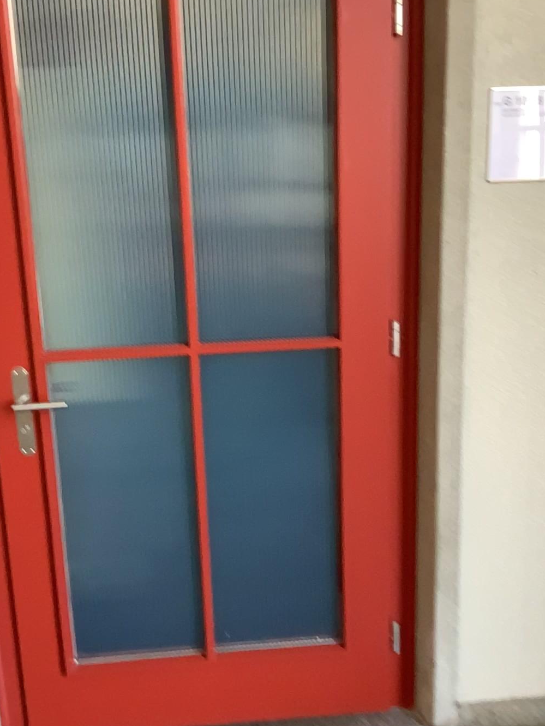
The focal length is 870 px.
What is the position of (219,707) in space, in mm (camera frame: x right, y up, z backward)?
(-150, -981, -2466)

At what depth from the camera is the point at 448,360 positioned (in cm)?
221

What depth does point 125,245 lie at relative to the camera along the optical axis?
3101mm

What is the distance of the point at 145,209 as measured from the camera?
2235 millimetres

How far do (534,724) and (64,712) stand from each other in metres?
1.32

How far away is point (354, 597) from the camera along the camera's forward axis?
2.39 m

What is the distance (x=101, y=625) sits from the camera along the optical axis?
241cm

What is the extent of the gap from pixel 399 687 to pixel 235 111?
165cm

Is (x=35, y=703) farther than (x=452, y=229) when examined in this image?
Yes

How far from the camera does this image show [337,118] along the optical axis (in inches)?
82.9

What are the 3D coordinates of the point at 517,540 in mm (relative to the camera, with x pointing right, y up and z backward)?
(664, -479, -2344)

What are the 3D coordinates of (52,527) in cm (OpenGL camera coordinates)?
(-58, -43, -229)

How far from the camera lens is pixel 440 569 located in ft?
7.67

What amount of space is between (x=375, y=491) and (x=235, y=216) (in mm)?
815

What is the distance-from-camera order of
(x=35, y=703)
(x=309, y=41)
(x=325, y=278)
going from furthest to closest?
(x=35, y=703) → (x=325, y=278) → (x=309, y=41)

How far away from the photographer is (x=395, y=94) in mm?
2105

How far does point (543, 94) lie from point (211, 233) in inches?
33.9

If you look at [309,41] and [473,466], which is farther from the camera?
[473,466]

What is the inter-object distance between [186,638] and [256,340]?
0.87m

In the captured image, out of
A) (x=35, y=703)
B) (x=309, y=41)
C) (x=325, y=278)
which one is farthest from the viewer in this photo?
(x=35, y=703)

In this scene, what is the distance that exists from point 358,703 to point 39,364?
1321 mm

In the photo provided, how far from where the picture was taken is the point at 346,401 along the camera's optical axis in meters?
2.26
